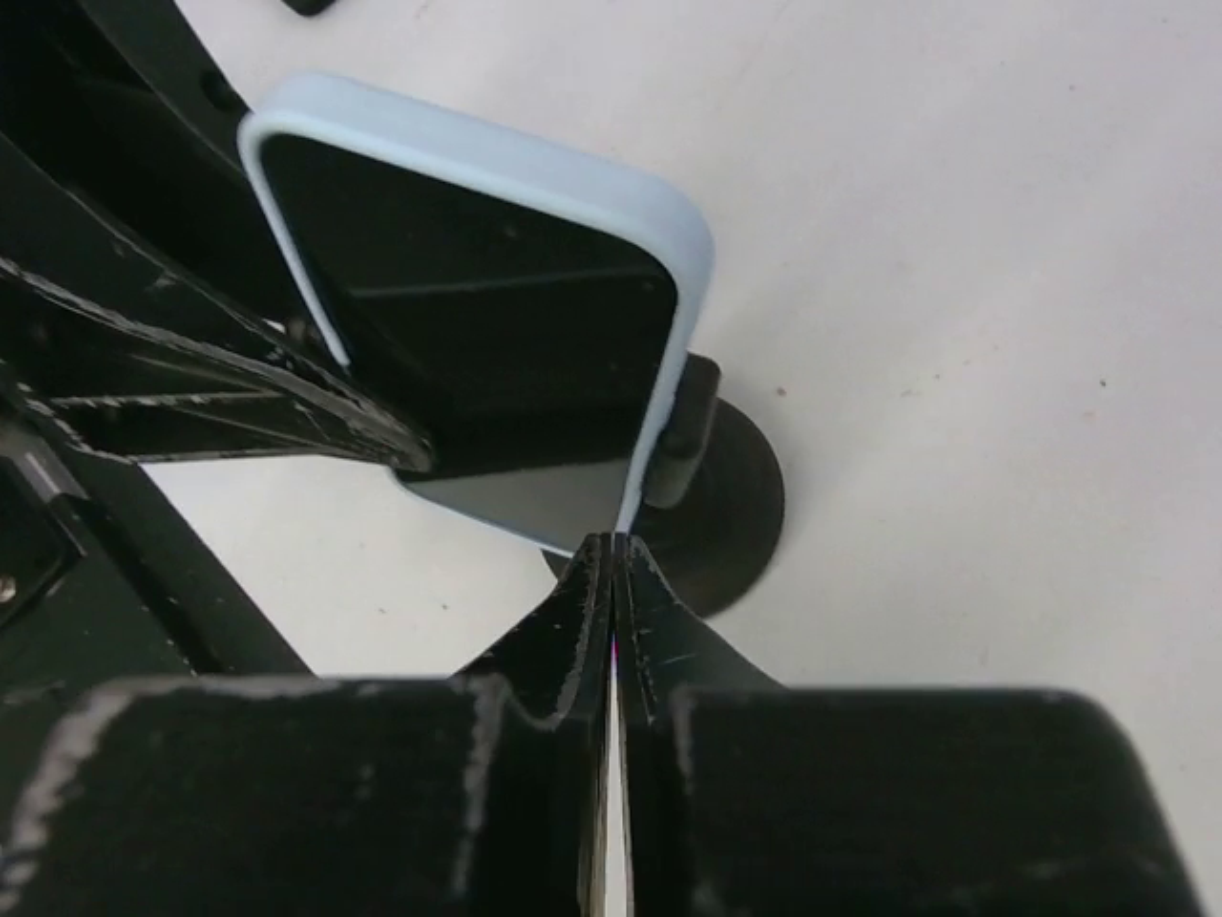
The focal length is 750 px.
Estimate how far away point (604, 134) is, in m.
0.411
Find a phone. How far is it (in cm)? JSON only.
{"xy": [506, 281], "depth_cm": 12.2}
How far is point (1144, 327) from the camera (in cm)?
33.1
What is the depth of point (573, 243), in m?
0.108
